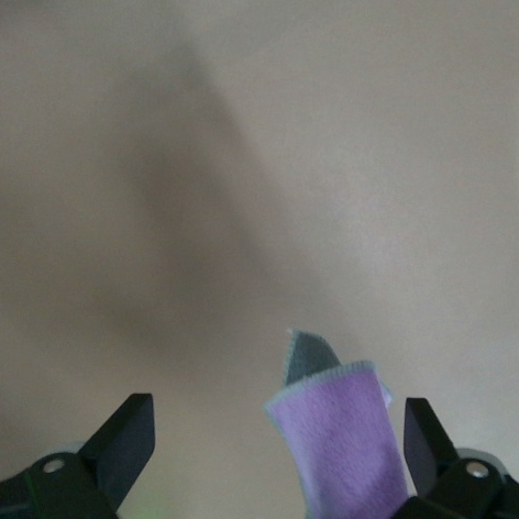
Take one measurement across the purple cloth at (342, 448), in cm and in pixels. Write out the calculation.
True size ≈ 5.4 cm
Edge pixels: (297, 466), (391, 429)
Size in pixels = √((391 - 297)² + (466 - 429)²) = 101 px
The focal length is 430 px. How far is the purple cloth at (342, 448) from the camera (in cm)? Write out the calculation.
Depth = focal length · true size / size in pixels = 430 · 5.4 / 101 = 23.0 cm
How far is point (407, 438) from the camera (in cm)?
14.5
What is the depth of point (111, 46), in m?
0.385
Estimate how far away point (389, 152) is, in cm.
46.8
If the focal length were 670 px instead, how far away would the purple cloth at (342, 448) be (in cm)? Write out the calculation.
Depth = focal length · true size / size in pixels = 670 · 5.4 / 101 = 35.8 cm
